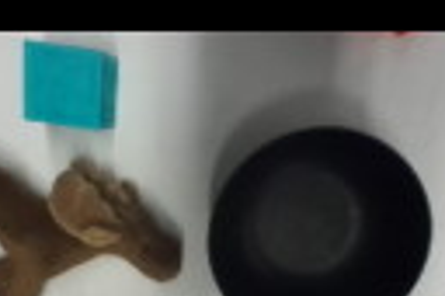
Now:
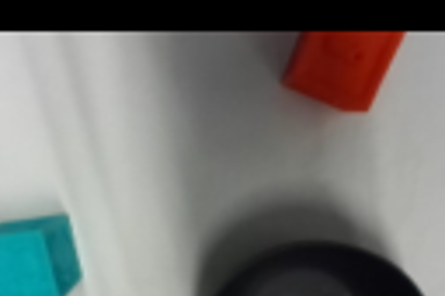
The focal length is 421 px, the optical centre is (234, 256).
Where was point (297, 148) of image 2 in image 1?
[345, 57]
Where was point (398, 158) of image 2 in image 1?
[428, 93]
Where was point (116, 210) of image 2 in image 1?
[165, 70]
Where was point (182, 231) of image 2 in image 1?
[221, 108]
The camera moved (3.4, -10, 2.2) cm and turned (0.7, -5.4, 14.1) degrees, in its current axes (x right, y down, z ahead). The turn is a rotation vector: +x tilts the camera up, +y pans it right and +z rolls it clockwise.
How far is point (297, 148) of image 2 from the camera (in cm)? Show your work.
Same point in image 1: (345, 57)
Lens distortion: small
Corrected for the turn = (345, 57) rotated by (-0.7, 5.4, -14.1) degrees = (334, 32)
Parallax in y = 32 − 148 = -116 px
Pixels from centre = 32 − 256 = -224 px
Depth = (focal length × move down − pixels from centre × move ahead) / parallax = (421 × (-10) − (-224) × 2.2) / (-116) = (-4210 − (-492.8)) / (-116) = -3717.2 / (-116) = 32.0 cm
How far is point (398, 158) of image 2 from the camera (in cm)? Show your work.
Same point in image 1: (428, 93)
Lens distortion: small
Corrected for the turn = (428, 93) rotated by (-0.7, 5.4, -14.1) degrees = (429, 43)
Parallax in y = 43 − 158 = -115 px
Pixels from centre = 43 − 256 = -213 px
Depth = (focal length × move down − pixels from centre × move ahead) / parallax = (421 × (-10) − (-213) × 2.2) / (-115) = (-4210 − (-468.6)) / (-115) = -3741.4 / (-115) = 32.5 cm
